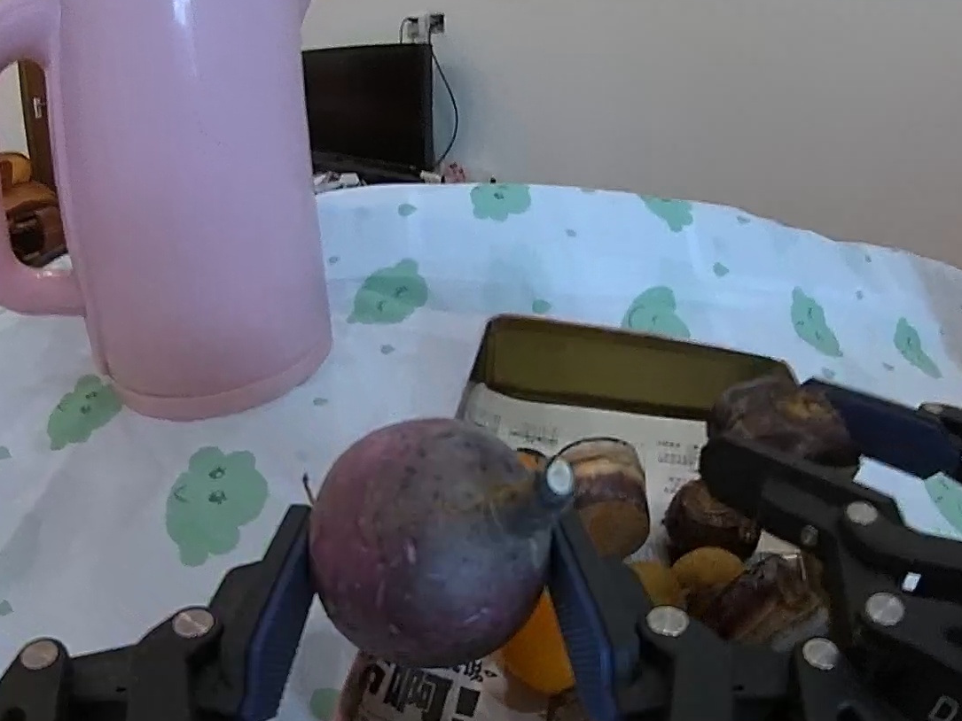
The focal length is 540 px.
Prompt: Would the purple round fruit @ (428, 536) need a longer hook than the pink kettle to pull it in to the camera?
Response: no

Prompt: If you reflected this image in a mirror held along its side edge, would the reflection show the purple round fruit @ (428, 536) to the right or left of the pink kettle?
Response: left

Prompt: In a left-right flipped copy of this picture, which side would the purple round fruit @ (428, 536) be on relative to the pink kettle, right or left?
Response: left

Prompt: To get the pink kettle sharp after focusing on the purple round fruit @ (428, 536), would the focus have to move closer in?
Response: no

